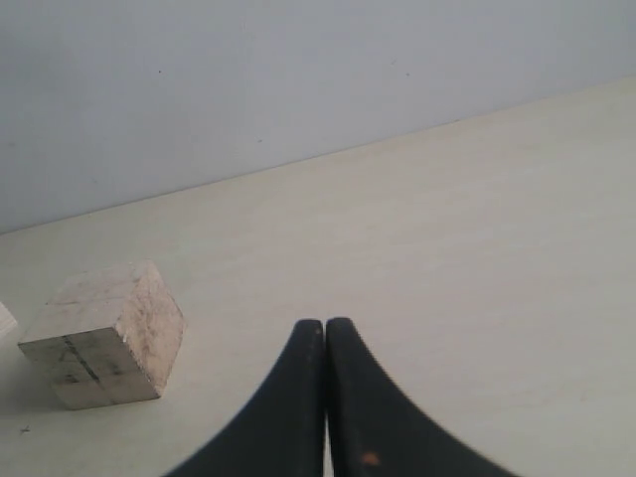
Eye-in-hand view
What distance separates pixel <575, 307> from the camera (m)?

around 0.355 m

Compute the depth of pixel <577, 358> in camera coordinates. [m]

around 0.320 m

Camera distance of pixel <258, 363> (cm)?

around 38.6 cm

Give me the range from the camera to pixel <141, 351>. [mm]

around 368 mm

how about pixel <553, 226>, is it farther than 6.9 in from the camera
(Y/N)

Y

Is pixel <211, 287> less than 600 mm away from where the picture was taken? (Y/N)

Y

